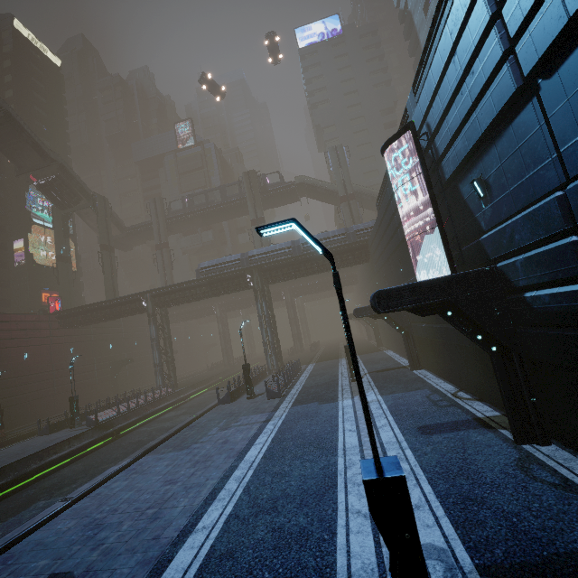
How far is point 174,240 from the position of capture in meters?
66.1

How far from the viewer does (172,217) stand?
4928 cm

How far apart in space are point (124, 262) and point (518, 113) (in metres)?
82.7

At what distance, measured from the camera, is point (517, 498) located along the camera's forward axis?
5.93 m

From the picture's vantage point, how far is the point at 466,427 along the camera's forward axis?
9.62 m

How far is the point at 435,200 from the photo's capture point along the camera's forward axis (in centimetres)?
1076

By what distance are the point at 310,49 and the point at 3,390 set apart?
78.4 meters

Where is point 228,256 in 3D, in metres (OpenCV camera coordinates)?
(-7.07, -3.72, 33.50)

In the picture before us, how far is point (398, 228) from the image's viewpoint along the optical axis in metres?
18.2

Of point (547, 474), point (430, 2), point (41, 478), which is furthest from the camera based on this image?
point (430, 2)

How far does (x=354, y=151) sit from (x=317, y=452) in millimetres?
60338

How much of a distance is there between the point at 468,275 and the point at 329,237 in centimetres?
2349

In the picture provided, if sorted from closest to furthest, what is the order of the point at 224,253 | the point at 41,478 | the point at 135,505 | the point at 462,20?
the point at 462,20
the point at 135,505
the point at 41,478
the point at 224,253

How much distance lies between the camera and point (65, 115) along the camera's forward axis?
62562 mm

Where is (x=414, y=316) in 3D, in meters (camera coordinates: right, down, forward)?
(8.04, 1.76, 18.45)

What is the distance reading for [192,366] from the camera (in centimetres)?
6625

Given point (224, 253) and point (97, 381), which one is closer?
point (97, 381)

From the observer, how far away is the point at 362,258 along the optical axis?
3123cm

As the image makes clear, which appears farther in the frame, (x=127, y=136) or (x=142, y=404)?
(x=127, y=136)

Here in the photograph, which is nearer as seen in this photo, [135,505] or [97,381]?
[135,505]

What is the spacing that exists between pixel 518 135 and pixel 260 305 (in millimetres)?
28073

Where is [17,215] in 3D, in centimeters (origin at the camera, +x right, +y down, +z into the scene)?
(-4328, -1174, 4609)

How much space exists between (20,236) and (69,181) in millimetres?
13738
